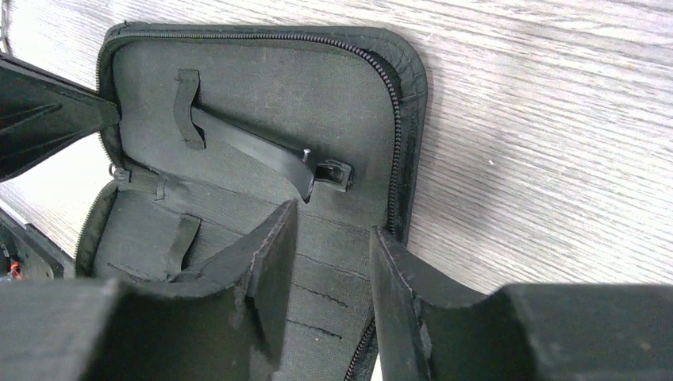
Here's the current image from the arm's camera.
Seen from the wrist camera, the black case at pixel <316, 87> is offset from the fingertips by 0.7cm left.
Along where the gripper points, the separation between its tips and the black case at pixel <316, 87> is 5.1cm.
